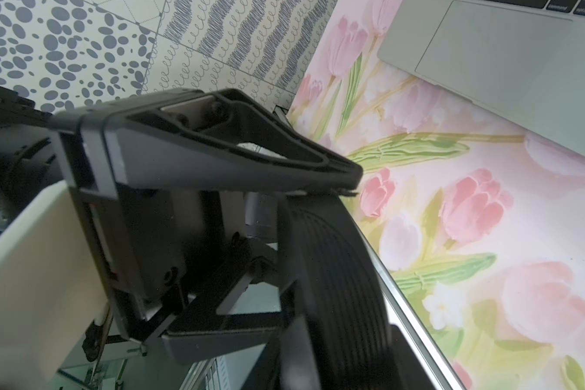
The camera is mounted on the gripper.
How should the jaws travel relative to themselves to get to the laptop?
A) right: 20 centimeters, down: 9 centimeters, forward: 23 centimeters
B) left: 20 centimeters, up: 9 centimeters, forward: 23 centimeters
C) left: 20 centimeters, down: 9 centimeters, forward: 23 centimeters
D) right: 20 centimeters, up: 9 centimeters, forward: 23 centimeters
D)

